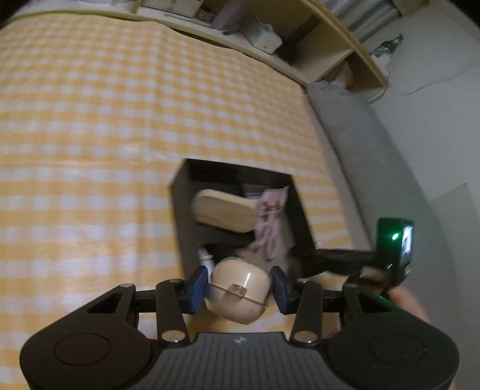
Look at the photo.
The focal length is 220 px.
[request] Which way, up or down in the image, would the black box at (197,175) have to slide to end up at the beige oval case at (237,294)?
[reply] down
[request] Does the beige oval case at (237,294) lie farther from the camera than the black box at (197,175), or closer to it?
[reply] closer
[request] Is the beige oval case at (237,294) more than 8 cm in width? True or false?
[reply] False
